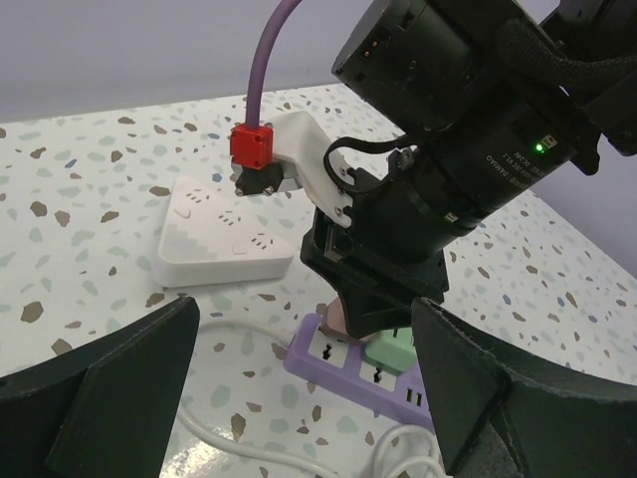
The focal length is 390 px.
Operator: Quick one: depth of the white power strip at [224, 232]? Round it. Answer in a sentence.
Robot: In this image, the depth of the white power strip at [224, 232] is roughly 38 centimetres.
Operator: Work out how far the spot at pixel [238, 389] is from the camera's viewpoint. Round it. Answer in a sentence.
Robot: Seen from the camera, the spot at pixel [238, 389] lies at a depth of 32 centimetres.
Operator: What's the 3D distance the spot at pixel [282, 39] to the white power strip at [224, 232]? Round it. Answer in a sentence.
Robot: The white power strip at [224, 232] lies at a distance from the spot at pixel [282, 39] of about 41 centimetres.
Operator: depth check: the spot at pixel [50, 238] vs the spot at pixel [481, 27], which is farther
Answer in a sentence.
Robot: Comparing how far the spot at pixel [50, 238] and the spot at pixel [481, 27] are from the camera, the farther is the spot at pixel [50, 238].
